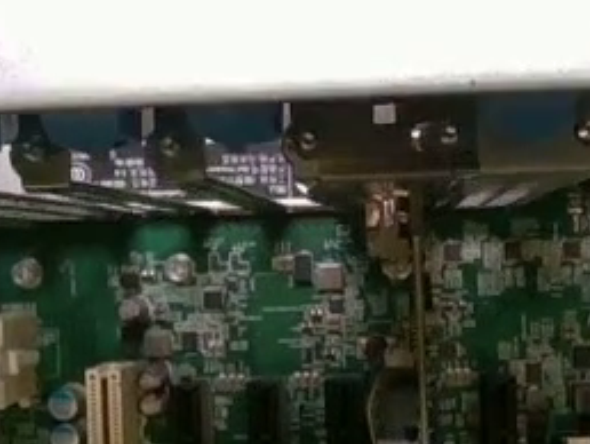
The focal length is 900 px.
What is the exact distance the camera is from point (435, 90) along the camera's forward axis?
0.092m

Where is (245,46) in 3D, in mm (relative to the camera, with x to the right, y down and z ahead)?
(-5, -18, 93)

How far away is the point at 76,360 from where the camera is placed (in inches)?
9.78

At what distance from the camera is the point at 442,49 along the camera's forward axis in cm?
9.1

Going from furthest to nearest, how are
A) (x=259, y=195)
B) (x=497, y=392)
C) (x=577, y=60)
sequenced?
1. (x=497, y=392)
2. (x=259, y=195)
3. (x=577, y=60)

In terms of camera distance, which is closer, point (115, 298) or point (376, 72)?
point (376, 72)

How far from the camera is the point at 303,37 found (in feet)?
0.303

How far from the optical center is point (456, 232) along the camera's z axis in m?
0.240

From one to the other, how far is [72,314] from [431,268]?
9.8 centimetres

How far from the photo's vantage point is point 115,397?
0.766 feet

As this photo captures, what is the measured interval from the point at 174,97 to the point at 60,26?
0.013m

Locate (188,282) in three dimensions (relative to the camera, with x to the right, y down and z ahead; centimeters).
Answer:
(-2.8, 1.7, 24.6)

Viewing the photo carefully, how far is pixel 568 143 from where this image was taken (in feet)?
0.425

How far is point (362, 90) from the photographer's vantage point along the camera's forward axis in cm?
9.2

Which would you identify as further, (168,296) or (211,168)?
(168,296)

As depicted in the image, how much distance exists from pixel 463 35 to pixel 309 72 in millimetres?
16

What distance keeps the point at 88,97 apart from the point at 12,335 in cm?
15.4
